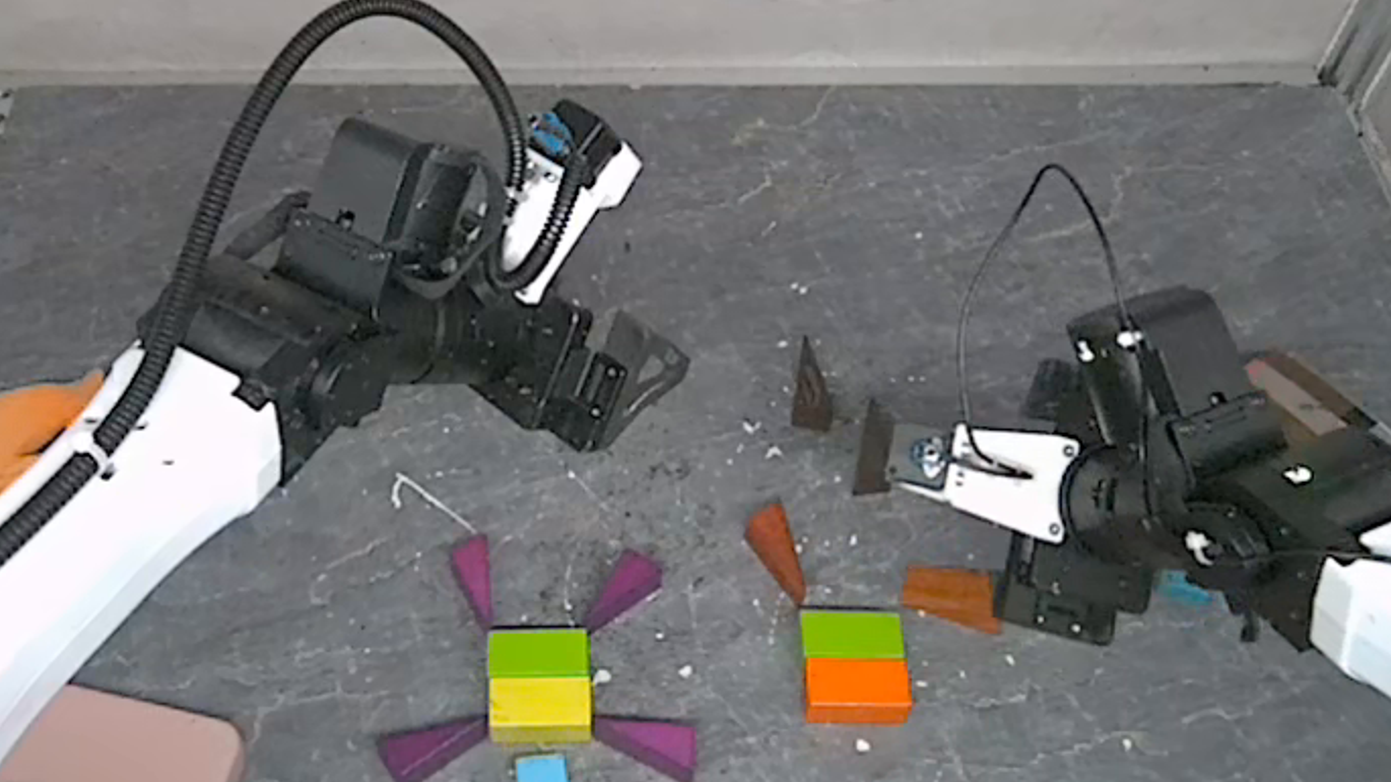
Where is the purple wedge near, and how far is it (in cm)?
(411, 752), 86.0 cm
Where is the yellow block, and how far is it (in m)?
(518, 711), 0.864 m
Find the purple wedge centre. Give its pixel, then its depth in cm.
(669, 748), 85.9 cm
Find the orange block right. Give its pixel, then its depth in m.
(868, 693), 0.877 m
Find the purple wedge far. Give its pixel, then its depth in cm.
(634, 577), 93.2 cm
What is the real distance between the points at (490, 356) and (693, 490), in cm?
35.3
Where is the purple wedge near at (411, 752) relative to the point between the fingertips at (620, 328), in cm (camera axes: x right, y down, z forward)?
-11.9, 25.2, 6.8
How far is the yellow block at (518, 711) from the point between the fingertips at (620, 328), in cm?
24.8
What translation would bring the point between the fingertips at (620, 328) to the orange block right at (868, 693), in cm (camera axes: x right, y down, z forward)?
15.0, 22.3, 8.5
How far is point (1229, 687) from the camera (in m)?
0.909
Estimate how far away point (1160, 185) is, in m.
1.165
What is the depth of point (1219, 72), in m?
1.267
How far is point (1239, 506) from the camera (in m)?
0.589
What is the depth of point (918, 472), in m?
0.744
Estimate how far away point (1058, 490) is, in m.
0.747
